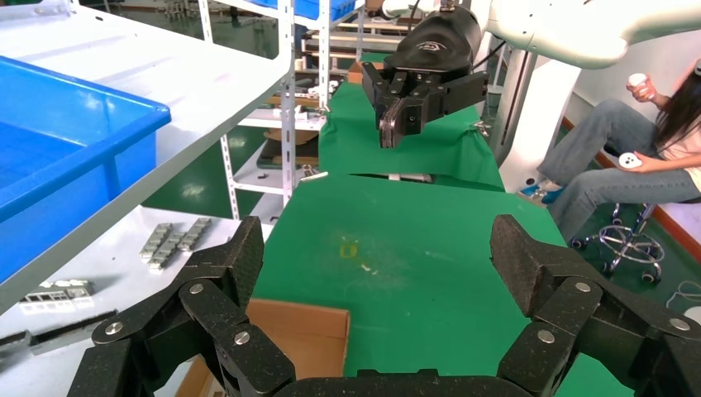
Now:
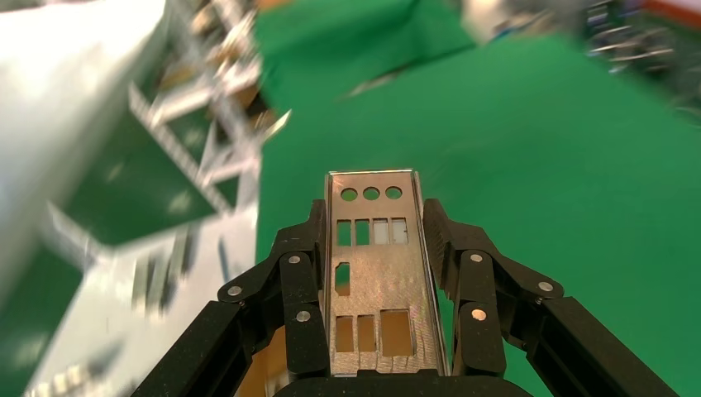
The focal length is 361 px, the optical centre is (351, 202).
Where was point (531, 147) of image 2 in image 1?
[429, 269]
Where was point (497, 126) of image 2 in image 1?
[413, 246]
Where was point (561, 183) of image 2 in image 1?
[438, 300]
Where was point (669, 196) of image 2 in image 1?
[501, 331]
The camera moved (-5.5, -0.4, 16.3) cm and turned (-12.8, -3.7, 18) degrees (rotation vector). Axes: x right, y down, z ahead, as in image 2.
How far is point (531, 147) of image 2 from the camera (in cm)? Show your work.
Match in image 1: (429, 269)
Lens distortion: small
With the camera's turn undone = (429, 269) rotated by (12.8, 3.7, -18) degrees = (457, 158)
Parallax in x = 457 - 531 = -74 px
Pixels from centre = 457 - 351 = 106 px
Depth = (focal length * move right - pixels from centre * move ahead) / parallax = (361 * (-5.5) - 106 * 16.3) / (-74) = (-1985.5 - 1727.8) / (-74) = -3713.3 / (-74) = 50.2 cm
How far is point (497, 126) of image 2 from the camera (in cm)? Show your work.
Match in image 1: (413, 246)
Lens distortion: small
With the camera's turn undone = (413, 246) rotated by (12.8, 3.7, -18) degrees = (435, 141)
Parallax in x = 435 - 497 = -62 px
Pixels from centre = 435 - 351 = 84 px
Depth = (focal length * move right - pixels from centre * move ahead) / parallax = (361 * (-5.5) - 84 * 16.3) / (-62) = (-1985.5 - 1369.2) / (-62) = -3354.7 / (-62) = 54.1 cm
